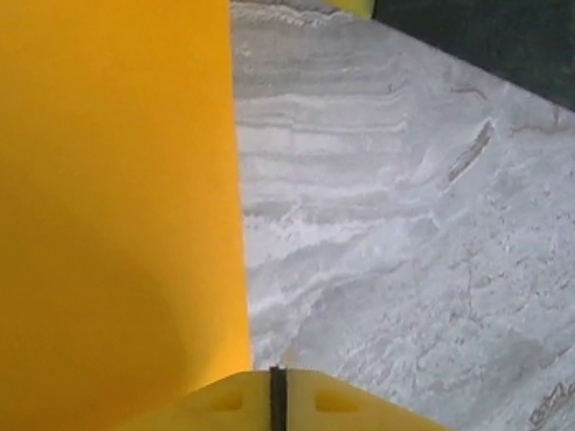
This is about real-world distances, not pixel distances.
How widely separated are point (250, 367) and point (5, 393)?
48 mm

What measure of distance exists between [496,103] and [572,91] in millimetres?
111

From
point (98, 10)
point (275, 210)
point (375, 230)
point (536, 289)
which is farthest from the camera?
point (536, 289)

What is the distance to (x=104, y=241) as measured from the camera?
99mm

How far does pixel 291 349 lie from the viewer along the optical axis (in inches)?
5.34

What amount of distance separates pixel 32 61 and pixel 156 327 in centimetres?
4.8

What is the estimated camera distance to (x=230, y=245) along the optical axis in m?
0.12

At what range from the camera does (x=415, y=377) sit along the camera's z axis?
17.4 cm

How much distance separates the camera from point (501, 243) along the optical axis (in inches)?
7.69

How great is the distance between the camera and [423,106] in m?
0.15

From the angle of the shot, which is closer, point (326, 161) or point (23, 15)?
point (23, 15)

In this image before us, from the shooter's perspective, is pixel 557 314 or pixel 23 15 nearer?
pixel 23 15

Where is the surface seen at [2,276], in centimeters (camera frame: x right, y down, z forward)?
(-3.9, 0.8, 8.8)

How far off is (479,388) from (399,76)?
108mm

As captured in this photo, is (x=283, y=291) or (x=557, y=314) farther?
(x=557, y=314)

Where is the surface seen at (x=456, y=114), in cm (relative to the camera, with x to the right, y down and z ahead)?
(4.3, -2.6, 16.5)

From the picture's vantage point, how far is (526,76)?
72mm

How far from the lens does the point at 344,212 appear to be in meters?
0.14

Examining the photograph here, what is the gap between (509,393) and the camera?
0.22m

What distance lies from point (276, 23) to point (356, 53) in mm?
24

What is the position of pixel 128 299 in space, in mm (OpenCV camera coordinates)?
(-25, 13, 104)

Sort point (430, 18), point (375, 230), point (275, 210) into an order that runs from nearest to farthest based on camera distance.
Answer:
point (430, 18) → point (275, 210) → point (375, 230)
